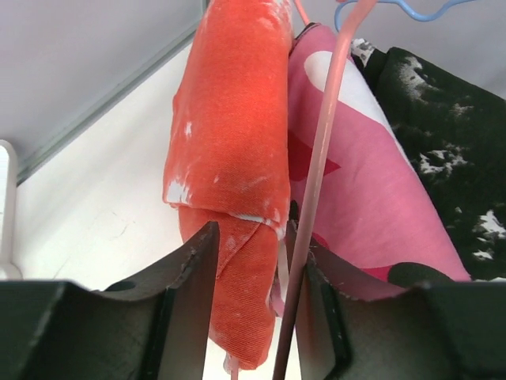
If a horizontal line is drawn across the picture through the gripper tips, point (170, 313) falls below it.
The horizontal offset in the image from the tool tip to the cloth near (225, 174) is 1.3 centimetres to the left.
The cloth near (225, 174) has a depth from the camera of 16.2 centimetres.
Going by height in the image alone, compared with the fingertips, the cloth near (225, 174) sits higher.
